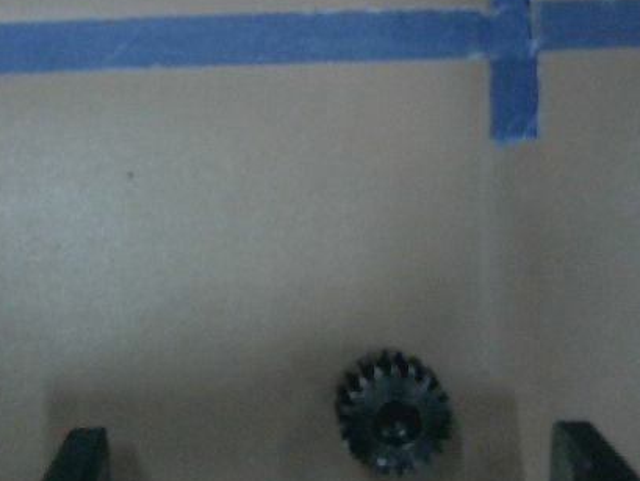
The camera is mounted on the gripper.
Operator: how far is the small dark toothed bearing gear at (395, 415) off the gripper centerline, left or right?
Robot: 1.2cm right
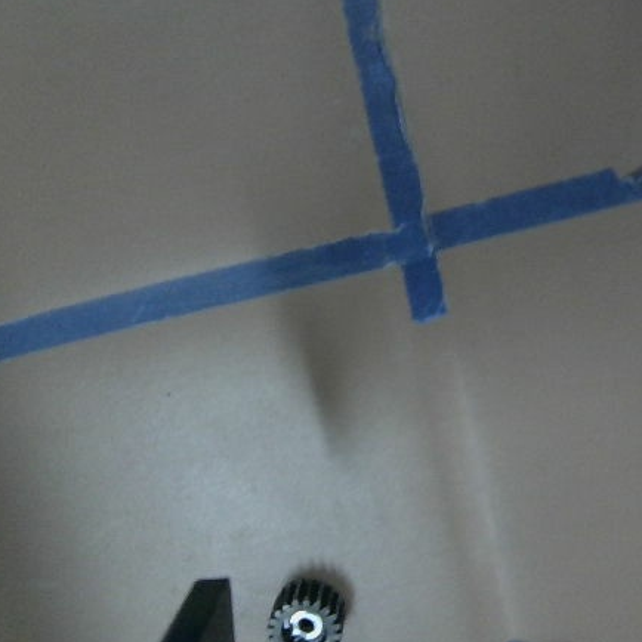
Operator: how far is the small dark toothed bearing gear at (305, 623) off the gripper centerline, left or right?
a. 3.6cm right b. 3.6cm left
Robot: b. 3.6cm left
